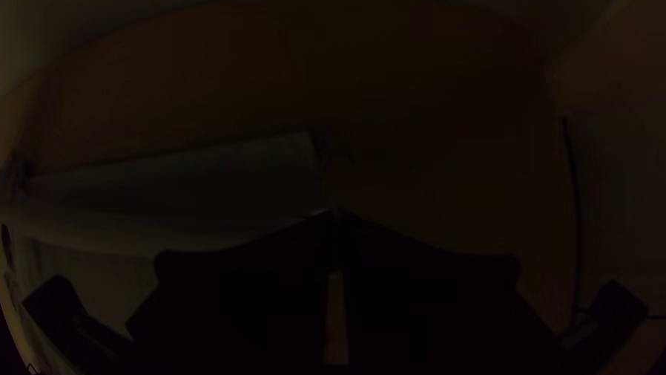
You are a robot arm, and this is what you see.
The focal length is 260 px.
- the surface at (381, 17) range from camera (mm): 210
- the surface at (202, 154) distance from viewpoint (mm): 181
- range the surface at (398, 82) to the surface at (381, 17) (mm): 79
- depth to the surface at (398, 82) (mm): 202
